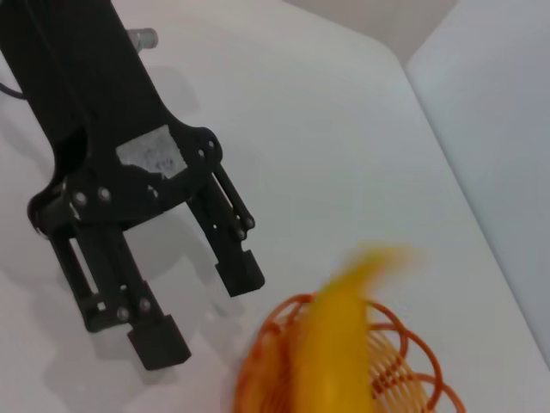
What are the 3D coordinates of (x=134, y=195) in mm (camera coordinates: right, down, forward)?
(-47, -4, 168)

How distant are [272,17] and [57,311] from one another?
0.372 meters

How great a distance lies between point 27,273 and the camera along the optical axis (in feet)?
0.795

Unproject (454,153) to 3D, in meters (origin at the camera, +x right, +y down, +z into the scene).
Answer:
(0.176, -0.055, 0.530)

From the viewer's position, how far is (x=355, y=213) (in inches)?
15.11

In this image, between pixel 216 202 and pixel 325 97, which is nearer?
pixel 216 202

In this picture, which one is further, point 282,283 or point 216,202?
point 282,283

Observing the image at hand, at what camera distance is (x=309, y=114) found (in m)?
0.437

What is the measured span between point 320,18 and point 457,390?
0.400 metres

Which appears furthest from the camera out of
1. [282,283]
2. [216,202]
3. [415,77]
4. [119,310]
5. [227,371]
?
[415,77]

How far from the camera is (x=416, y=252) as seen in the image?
38.9 cm

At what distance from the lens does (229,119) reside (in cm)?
38.3

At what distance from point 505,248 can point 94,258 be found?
38.9 cm

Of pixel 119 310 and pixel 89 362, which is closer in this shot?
pixel 119 310

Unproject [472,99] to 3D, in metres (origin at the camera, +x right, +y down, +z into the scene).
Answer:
(0.194, -0.109, 0.530)

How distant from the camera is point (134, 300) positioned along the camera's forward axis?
166mm

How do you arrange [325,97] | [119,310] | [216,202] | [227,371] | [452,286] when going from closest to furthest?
1. [119,310]
2. [216,202]
3. [227,371]
4. [452,286]
5. [325,97]

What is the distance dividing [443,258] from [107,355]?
26.2 centimetres

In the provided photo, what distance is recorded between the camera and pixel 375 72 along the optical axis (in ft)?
1.782

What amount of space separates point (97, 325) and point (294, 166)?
0.773 ft

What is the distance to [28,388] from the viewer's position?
213 millimetres

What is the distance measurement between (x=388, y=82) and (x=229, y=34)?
182 millimetres

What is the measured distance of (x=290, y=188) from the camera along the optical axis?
0.367m
